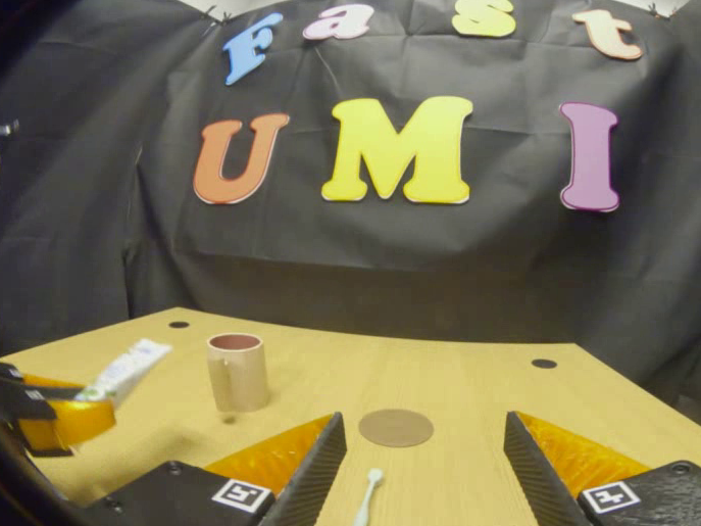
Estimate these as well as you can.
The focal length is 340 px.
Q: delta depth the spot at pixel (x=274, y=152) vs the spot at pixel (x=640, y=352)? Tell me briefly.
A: Just about 31.7 cm.
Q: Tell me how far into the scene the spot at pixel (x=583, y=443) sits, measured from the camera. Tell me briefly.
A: It's 8.6 cm away.
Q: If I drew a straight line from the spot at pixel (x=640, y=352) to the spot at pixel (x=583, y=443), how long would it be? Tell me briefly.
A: It's about 78.2 cm.
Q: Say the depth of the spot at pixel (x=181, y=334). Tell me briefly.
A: Its depth is about 69.9 cm.
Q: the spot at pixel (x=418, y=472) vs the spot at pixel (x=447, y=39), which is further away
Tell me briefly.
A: The spot at pixel (x=447, y=39) is deeper.
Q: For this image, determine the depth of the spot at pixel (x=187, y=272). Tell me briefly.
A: The spot at pixel (x=187, y=272) sits about 94.5 cm away.
